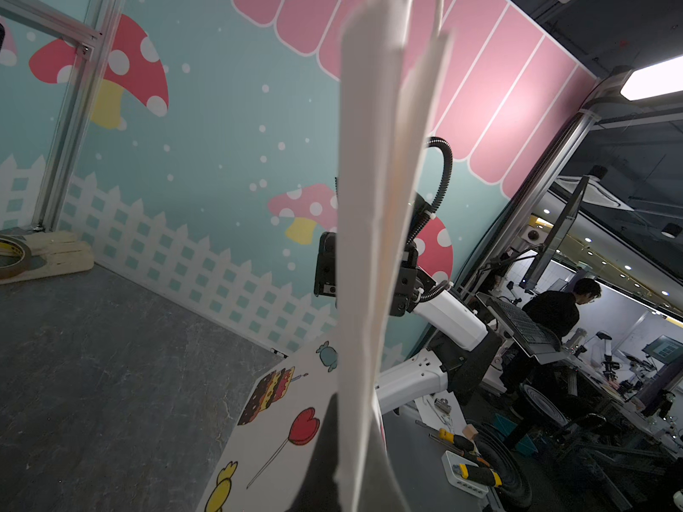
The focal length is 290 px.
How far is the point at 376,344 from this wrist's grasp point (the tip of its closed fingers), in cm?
3.5

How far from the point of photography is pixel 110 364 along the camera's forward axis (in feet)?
1.661

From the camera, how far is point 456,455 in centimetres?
73.9

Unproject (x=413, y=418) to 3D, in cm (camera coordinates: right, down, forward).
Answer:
(20.3, 42.5, 80.9)

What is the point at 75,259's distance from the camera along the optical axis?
0.637 meters

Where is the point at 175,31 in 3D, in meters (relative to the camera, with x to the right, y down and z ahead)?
(-0.359, -0.456, 0.610)

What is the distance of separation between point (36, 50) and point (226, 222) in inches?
17.34

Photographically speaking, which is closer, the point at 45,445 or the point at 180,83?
the point at 45,445

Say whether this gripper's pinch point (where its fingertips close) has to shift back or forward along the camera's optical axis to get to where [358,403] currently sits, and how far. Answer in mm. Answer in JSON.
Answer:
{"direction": "back", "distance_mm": 22}

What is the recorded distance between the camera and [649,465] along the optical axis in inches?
81.69

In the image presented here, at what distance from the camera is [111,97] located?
2.112ft

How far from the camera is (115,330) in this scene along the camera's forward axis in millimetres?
563

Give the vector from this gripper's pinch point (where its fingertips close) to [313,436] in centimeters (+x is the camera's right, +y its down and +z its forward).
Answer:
(-1.3, 2.4, 2.7)

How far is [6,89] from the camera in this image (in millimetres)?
517

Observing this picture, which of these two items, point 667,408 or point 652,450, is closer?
point 667,408

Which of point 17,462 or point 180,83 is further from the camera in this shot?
point 180,83

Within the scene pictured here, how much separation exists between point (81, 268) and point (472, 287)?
0.913 meters

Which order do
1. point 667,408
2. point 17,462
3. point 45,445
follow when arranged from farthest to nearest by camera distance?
point 667,408
point 45,445
point 17,462

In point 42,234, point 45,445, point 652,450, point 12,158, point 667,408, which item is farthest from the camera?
point 652,450

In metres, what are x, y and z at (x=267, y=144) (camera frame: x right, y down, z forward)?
(-0.174, -0.248, 0.675)

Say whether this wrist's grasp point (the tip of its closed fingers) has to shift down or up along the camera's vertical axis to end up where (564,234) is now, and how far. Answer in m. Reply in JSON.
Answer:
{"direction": "up", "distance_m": 0.090}

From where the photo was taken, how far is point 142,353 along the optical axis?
55.3 centimetres

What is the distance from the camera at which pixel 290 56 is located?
0.616 metres

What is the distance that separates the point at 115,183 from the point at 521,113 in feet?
3.183

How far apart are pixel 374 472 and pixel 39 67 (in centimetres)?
85.1

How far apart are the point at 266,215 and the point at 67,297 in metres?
0.416

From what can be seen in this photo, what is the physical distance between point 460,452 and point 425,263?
488 millimetres
